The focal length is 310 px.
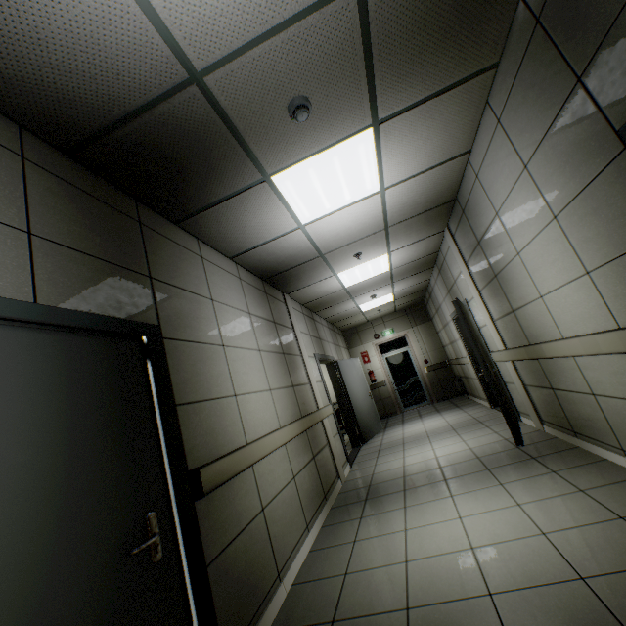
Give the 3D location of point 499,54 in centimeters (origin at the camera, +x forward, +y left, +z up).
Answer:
(230, -137, 190)

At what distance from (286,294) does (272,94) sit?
3882 mm

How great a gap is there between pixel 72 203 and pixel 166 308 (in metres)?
0.88

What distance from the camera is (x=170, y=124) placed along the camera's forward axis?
2.03m

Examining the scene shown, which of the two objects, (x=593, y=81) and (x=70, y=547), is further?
(x=593, y=81)

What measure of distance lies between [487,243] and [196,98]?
347cm

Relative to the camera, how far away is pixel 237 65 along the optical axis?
1.81 meters

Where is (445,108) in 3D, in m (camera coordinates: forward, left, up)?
(2.63, -1.12, 1.72)

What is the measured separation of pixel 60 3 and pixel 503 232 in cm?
374

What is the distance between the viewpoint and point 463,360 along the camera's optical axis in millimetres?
7727

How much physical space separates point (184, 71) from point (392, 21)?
4.11ft

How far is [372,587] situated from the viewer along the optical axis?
2.25m

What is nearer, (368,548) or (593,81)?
(593,81)

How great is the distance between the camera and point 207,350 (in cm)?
274

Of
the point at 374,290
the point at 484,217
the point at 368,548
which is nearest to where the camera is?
the point at 368,548

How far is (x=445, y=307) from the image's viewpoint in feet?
25.1

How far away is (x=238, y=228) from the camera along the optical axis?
335 centimetres

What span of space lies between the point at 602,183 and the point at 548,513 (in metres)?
2.41

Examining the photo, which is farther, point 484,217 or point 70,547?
point 484,217

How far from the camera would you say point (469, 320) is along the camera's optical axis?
502cm

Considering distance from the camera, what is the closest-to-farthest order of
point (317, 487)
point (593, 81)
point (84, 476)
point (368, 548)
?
point (84, 476), point (593, 81), point (368, 548), point (317, 487)

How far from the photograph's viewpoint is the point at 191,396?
2316 millimetres

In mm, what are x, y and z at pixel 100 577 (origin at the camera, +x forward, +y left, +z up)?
(1330, 904, -1124)
